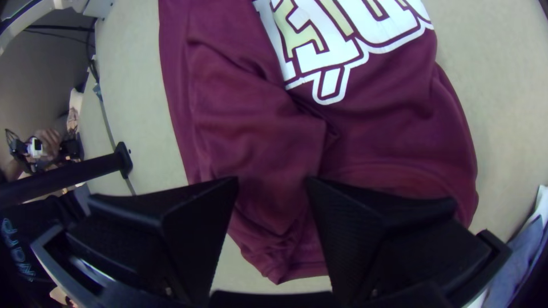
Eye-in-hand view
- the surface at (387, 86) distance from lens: 86 mm.
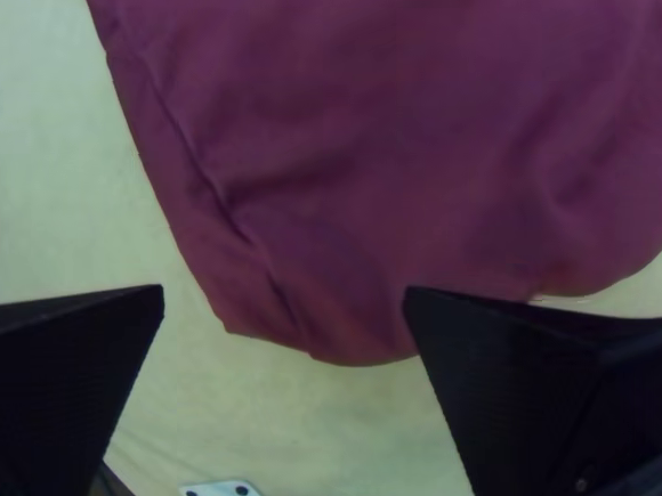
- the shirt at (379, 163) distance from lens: 140 mm.
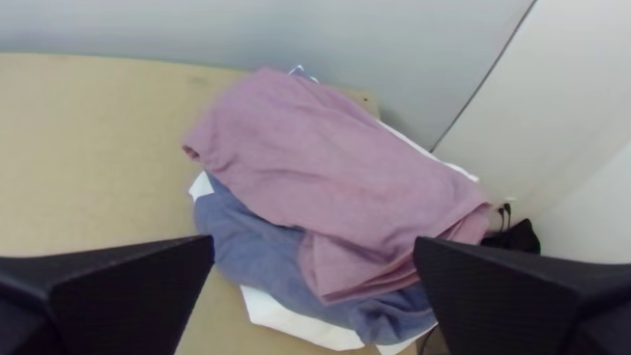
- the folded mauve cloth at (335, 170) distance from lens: 272 mm.
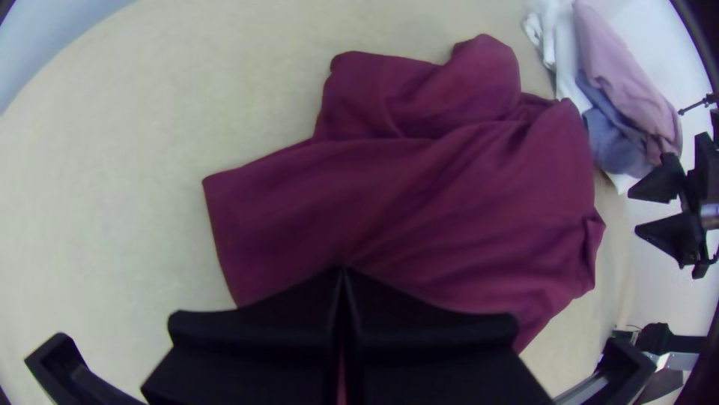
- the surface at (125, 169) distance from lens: 116 mm.
